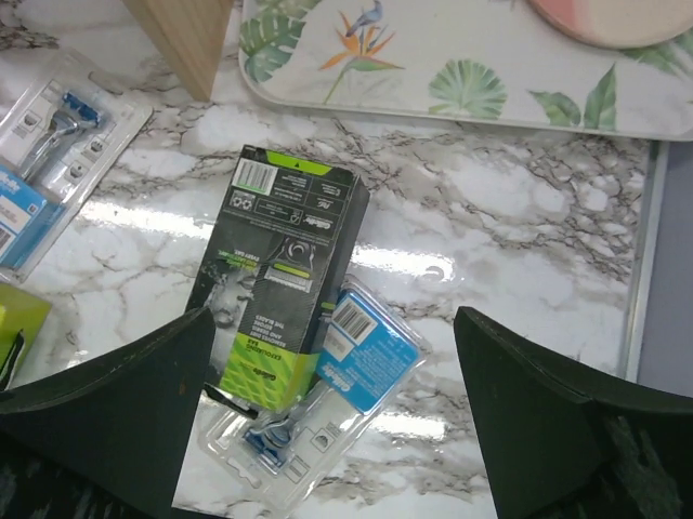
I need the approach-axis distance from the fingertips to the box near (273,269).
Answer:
The fingertips would draw even with the box near (273,269) after a forward move of 4.5 in.
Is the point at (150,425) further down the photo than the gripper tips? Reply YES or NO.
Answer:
YES.
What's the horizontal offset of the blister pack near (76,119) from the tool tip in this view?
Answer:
In the left-right direction, the blister pack near (76,119) is displaced from the claw by 9.2 in left.
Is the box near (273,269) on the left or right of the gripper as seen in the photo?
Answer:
Measured against the claw, the box near (273,269) lies left.
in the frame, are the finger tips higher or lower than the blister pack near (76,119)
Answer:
The finger tips are lower in the frame.
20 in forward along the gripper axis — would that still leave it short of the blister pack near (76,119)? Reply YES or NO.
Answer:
NO
